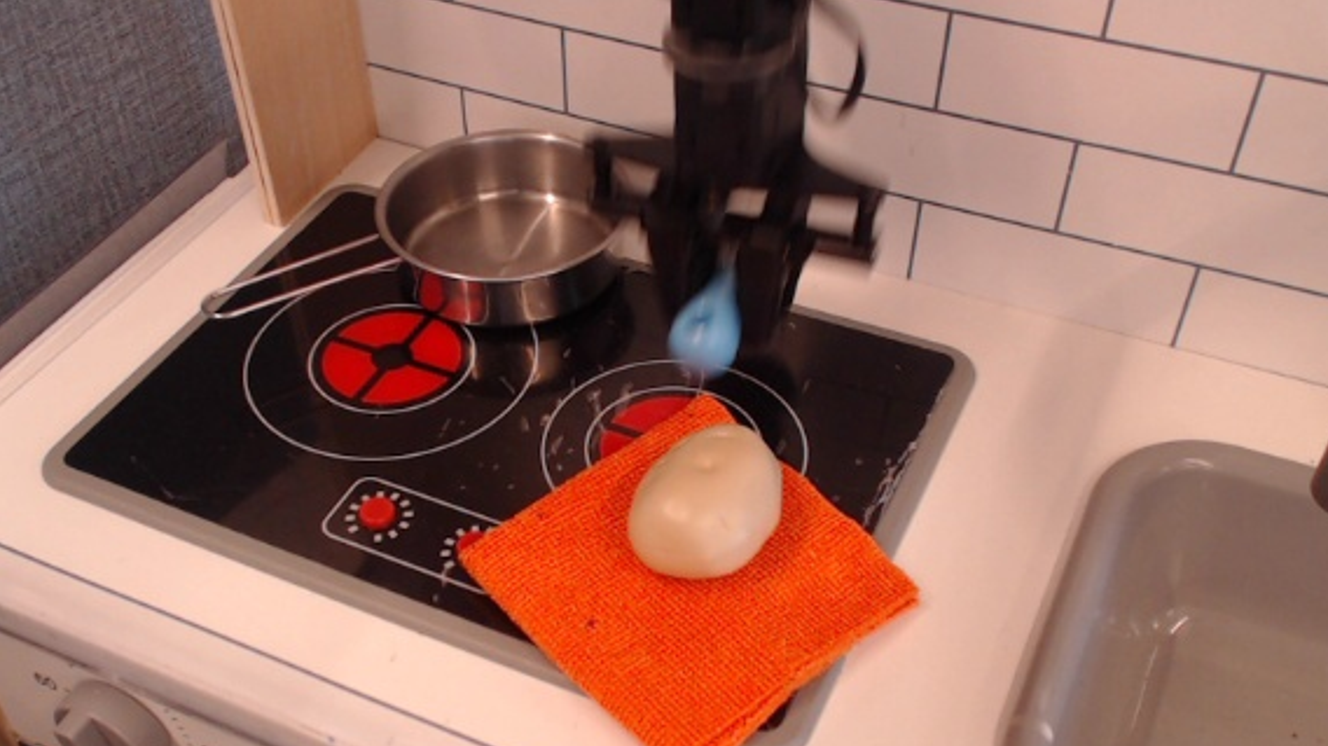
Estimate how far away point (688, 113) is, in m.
0.441
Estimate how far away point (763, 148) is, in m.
0.443
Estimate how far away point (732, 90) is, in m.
0.429
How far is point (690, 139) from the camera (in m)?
0.447
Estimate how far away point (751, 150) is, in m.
0.441
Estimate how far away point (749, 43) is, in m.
0.416
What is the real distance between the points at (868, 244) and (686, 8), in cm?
9.5
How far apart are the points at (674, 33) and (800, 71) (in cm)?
5.4
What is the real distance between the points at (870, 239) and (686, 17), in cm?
9.3
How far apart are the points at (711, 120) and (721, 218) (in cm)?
4.1
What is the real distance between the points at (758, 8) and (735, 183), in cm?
6.0
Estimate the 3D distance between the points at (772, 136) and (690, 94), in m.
0.031
